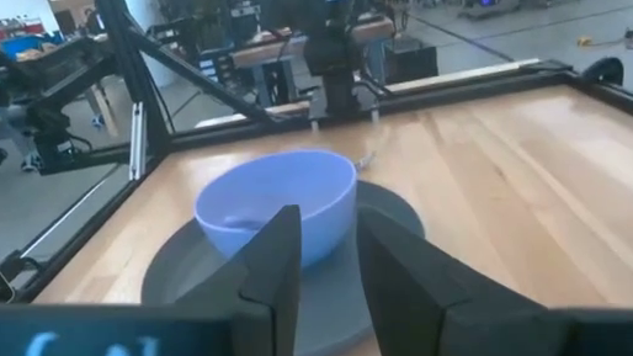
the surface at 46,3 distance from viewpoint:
4109 mm.
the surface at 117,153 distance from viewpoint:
781 mm.
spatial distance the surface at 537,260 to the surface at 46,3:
5294 mm.
